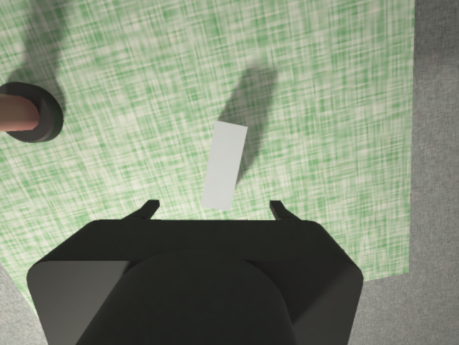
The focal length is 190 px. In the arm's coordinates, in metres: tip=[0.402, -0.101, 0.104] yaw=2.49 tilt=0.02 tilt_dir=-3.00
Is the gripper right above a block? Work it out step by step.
Block: at (223, 165)
Where the gripper would land: (218, 170)
Offset right in the picture ≈ 0.007 m
Offset up in the picture ≈ 0.007 m
Picture right, in the arm's axes = (cos(yaw), sin(yaw)) = (cos(2.49), sin(2.49)) = (-0.795, 0.606)
Picture up, in the arm's axes = (-sin(yaw), cos(yaw)) = (-0.606, -0.795)
Move = offset right × picture right + offset up × picture up = 0.007 × (-0.795, 0.606) + 0.007 × (-0.606, -0.795) = (-0.010, -0.001) m
Goal = tip + move = (0.402, -0.101) + (-0.010, -0.001) = (0.392, -0.102) m
Distance to move = √((-0.010)² + (-0.001)²) = 0.010 m
Lined up (within 0.02 m)? 0.010 < 0.02, so yes
